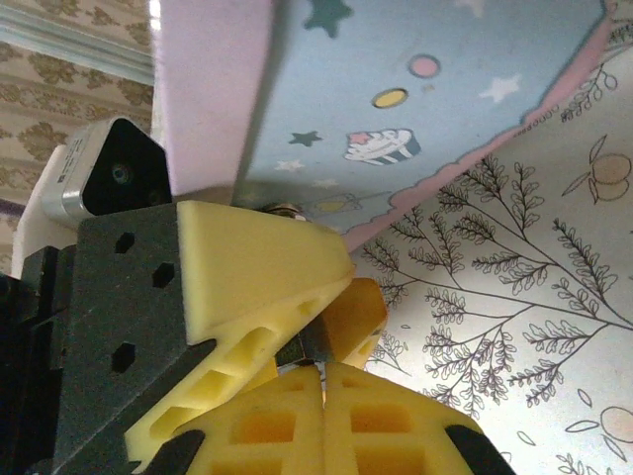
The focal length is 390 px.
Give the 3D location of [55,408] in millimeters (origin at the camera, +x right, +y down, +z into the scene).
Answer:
(-63, 41, 91)

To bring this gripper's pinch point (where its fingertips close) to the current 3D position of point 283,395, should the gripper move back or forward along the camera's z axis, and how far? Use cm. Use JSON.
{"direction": "back", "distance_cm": 1.9}

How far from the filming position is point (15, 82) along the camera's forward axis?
0.642 m

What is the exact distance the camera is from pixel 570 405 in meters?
0.112

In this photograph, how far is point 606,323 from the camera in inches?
4.20

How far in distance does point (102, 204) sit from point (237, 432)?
0.334 ft

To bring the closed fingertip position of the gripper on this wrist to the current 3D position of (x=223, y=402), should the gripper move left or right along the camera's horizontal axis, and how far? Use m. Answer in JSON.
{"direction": "left", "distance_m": 0.022}

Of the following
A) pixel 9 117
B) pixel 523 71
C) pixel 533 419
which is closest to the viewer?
pixel 523 71

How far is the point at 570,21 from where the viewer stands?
2.59 inches

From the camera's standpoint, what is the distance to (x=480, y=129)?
0.082 meters

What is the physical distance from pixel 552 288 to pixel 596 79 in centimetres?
6.4

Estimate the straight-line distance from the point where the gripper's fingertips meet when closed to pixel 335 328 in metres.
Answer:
0.016

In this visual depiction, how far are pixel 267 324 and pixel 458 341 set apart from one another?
0.093 metres

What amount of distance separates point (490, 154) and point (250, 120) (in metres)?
0.103

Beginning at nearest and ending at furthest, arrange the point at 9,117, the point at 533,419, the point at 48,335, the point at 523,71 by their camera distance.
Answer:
the point at 523,71 → the point at 48,335 → the point at 533,419 → the point at 9,117

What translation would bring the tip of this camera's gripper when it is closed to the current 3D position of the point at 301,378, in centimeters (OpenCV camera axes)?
(-0.5, -0.6, -1.1)

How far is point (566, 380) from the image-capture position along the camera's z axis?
4.47 inches

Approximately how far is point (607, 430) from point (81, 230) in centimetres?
14.9

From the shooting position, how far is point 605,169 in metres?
0.110

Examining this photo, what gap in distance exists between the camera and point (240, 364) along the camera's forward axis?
0.082 meters

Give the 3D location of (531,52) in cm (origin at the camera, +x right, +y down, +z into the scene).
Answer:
(3.7, -3.2, 6.7)

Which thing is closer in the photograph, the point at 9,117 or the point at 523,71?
the point at 523,71

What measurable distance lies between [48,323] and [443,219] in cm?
13.5

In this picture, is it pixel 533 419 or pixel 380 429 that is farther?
pixel 533 419

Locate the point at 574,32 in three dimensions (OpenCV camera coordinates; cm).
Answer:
(4.5, -3.6, 6.7)

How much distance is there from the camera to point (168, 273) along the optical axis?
0.269 ft

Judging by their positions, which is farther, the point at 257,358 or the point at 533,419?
the point at 533,419
